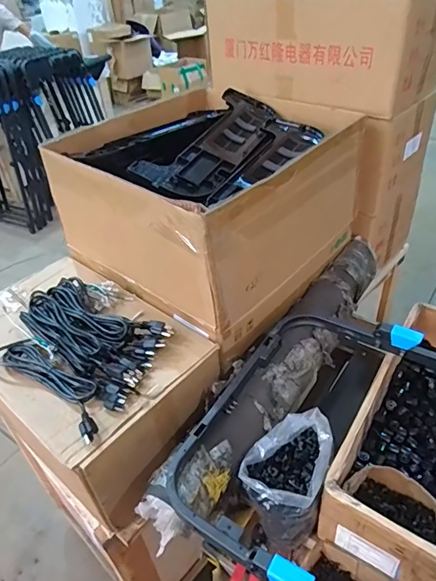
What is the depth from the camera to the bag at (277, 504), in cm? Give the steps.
Edge pixels: (317, 408), (282, 553)
Real size parallel to the image plane ≈ 27.9 cm
Size in the image = √((317 - 282)² + (553 - 408)²) = 149 px
Focal length ≈ 440 px
Distance from the camera = focal length · real size / size in the image = 440 · 27.9 / 149 = 82.4 cm
